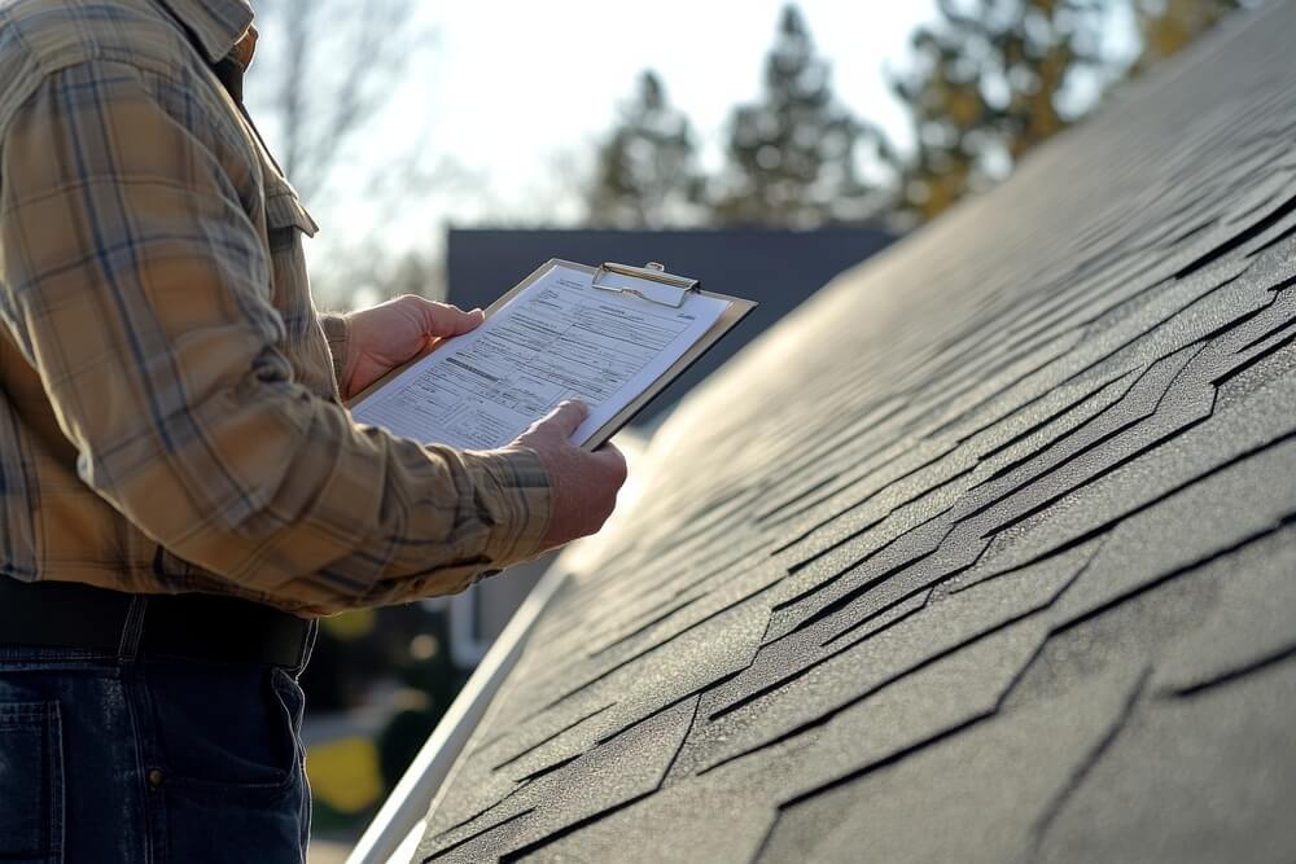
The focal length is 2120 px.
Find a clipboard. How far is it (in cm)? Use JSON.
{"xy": [629, 285], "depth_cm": 180.8}
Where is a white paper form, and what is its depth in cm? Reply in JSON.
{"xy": [541, 364], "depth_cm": 171.5}
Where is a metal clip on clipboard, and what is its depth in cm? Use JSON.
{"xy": [647, 273], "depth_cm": 180.1}
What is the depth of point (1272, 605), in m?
1.171
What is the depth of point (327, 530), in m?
1.355
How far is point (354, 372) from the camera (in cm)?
177.2
